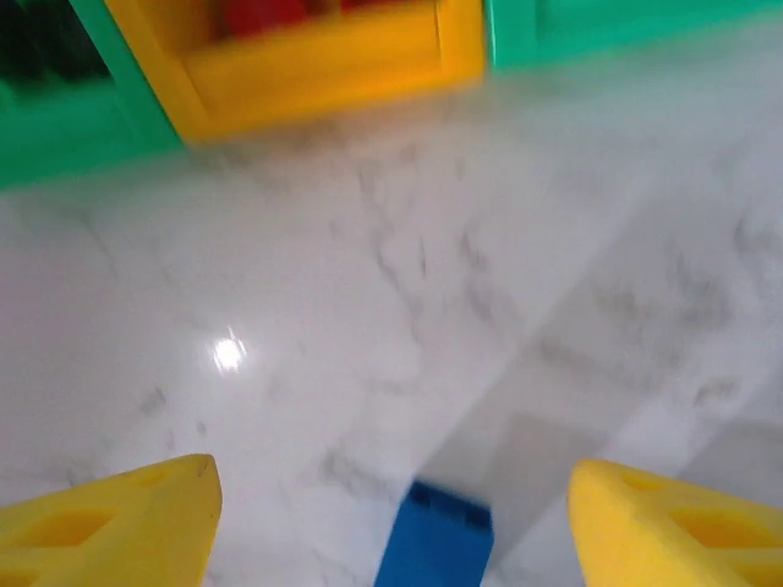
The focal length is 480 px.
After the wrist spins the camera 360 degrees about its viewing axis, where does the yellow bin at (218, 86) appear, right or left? Left
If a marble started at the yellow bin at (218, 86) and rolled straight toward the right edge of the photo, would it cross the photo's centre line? Yes
